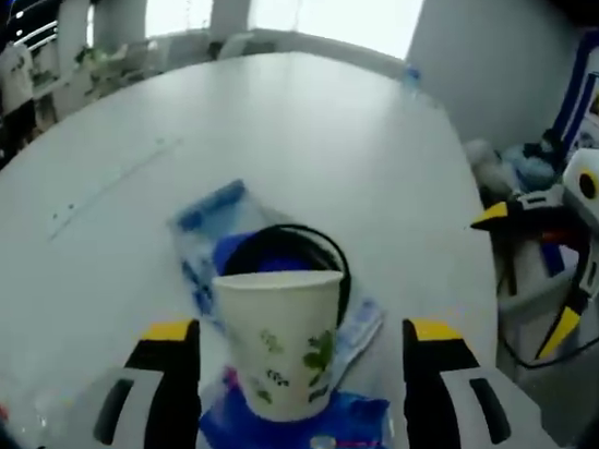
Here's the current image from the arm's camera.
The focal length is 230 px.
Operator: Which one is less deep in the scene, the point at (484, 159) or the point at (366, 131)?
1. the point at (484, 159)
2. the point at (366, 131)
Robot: 2
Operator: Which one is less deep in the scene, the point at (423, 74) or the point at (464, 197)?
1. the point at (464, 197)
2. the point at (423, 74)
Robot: 1
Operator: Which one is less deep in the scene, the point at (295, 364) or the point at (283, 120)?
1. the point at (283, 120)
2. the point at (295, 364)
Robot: 2
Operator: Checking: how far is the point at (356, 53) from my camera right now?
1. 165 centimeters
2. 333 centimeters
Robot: 1
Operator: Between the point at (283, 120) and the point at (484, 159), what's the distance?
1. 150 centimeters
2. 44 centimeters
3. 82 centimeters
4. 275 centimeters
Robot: 1
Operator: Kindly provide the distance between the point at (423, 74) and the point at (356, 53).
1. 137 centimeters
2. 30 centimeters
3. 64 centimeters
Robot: 3
